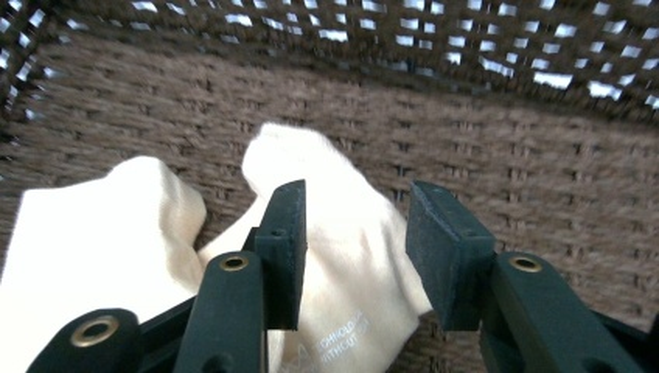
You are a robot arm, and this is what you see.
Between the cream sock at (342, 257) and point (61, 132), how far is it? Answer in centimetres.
Best guess: 14.9 cm.
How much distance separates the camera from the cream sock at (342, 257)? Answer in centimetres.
11.0 cm or so.
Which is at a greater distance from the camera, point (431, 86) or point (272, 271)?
That's point (431, 86).
